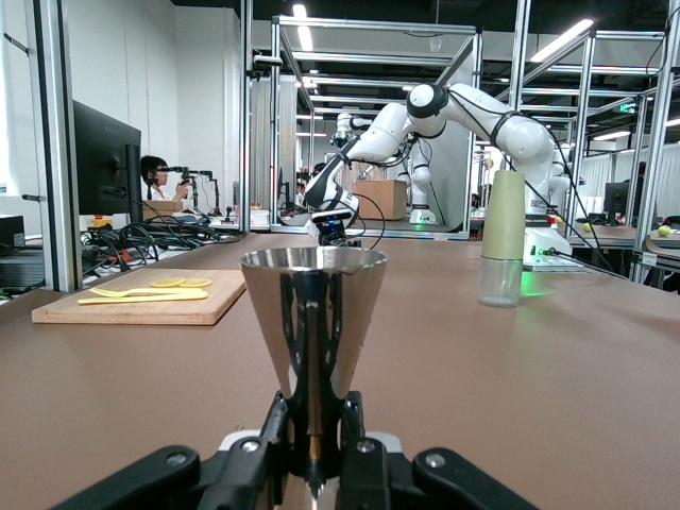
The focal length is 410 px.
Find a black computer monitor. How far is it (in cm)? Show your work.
Position in the image: (107, 143)
Edges: (107, 116), (107, 214)
Span in the image = 214 - 116 = 98 px
Physical span ≈ 31.3 cm
Distance = focal length * physical span / span in the image = 410 * 31.3 / 98 = 130.9 cm
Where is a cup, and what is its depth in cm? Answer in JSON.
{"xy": [504, 225], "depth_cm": 70.1}
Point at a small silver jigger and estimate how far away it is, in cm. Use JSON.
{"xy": [312, 294], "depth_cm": 11.1}
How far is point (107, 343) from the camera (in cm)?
48.2
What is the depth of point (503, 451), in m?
0.296
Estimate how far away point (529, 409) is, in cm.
35.8
